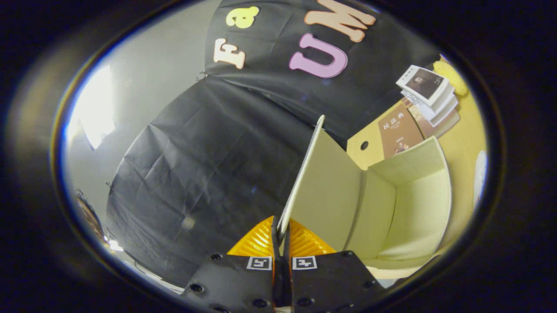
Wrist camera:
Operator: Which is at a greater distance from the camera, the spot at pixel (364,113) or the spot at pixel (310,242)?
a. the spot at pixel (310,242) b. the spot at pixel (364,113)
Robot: b. the spot at pixel (364,113)
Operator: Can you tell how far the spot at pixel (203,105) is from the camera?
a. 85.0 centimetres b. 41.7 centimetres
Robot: a. 85.0 centimetres
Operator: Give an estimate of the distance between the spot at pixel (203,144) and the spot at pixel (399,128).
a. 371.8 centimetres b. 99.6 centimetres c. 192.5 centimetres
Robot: b. 99.6 centimetres
